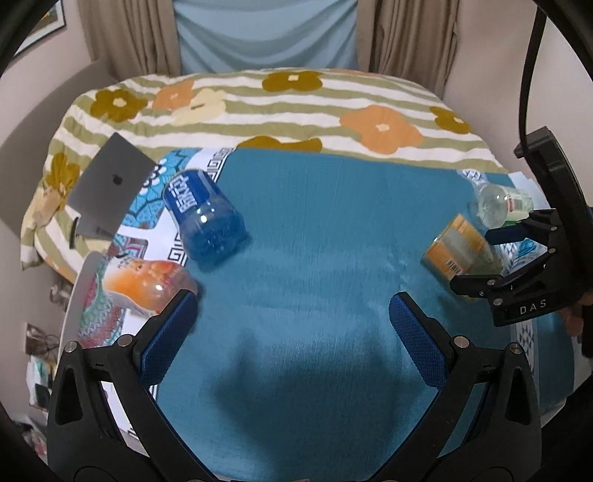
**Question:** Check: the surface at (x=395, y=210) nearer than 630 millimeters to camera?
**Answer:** Yes.

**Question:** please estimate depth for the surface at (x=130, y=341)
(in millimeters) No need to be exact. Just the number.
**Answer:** 61

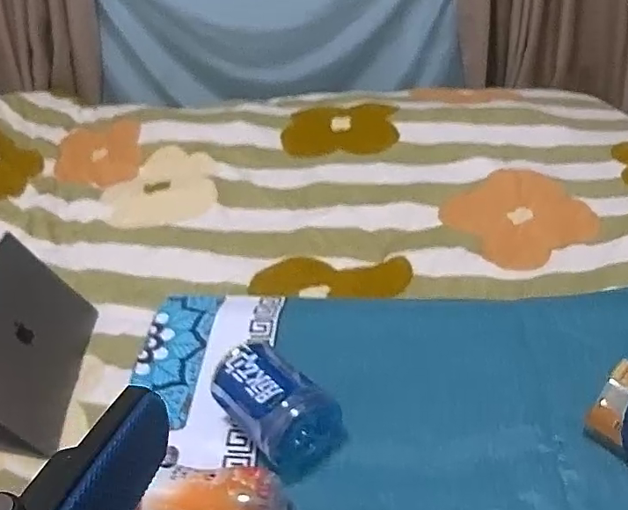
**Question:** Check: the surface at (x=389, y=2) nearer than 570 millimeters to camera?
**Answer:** No.

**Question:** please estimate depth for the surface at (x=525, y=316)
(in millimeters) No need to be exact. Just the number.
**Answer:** 470

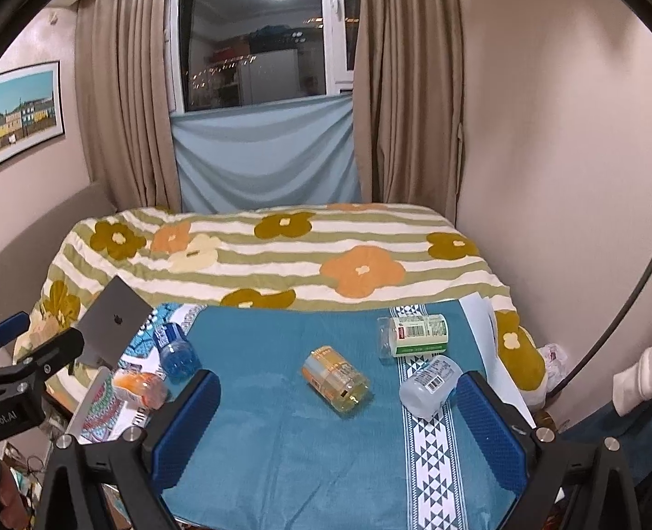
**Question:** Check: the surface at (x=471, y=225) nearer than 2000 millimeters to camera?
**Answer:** Yes.

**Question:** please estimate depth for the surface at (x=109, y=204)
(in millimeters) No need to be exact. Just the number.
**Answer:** 1335

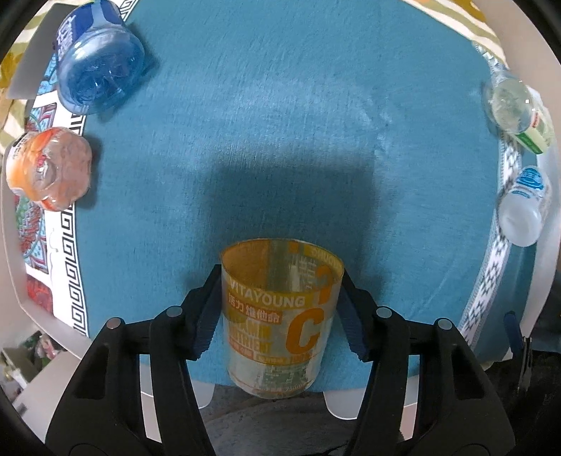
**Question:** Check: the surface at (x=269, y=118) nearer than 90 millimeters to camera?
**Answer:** No.

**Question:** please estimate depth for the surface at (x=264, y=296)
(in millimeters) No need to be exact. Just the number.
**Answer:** 75

